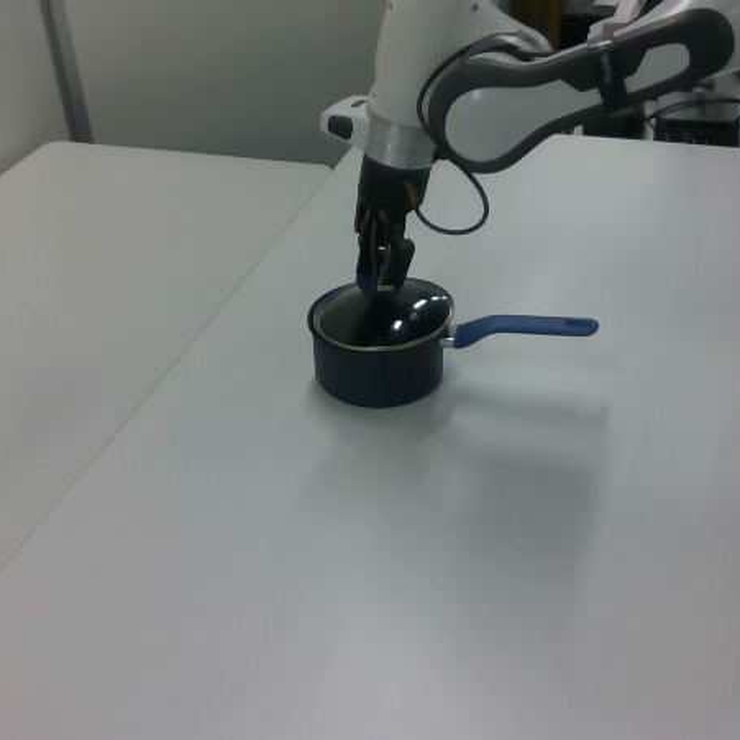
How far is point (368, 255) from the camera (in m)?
1.18
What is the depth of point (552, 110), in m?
0.87
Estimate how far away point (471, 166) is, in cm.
92.3
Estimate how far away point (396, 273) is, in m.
1.11
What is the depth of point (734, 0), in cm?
81.6
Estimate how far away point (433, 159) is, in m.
1.04
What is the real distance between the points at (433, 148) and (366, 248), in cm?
18.0
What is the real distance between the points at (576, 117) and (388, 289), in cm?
32.2
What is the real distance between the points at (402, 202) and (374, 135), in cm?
8.0
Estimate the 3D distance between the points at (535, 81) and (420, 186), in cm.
21.8
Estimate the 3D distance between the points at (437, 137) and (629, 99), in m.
0.17
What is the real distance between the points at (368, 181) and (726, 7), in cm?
38.1
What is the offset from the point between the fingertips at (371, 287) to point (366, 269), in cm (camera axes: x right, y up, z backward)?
-0.5, 2.3, -1.8
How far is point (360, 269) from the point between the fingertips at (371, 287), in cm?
3.1
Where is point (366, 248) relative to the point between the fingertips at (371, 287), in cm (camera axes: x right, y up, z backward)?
-0.6, 4.6, 0.3
